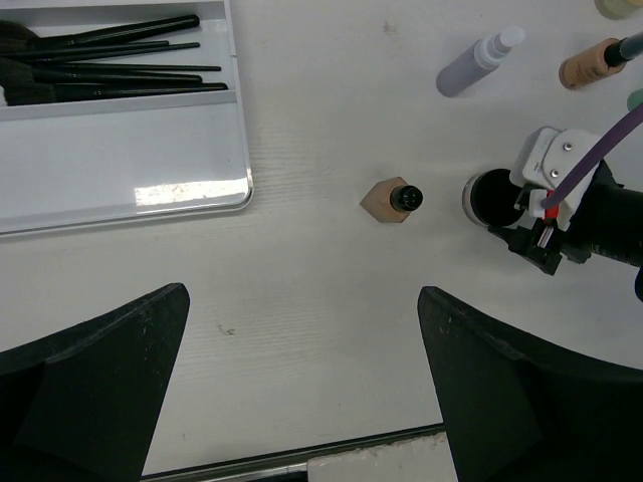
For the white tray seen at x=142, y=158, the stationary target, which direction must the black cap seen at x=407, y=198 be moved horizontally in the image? left
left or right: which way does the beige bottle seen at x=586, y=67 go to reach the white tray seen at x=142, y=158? left
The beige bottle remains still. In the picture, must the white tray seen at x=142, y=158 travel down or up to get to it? up
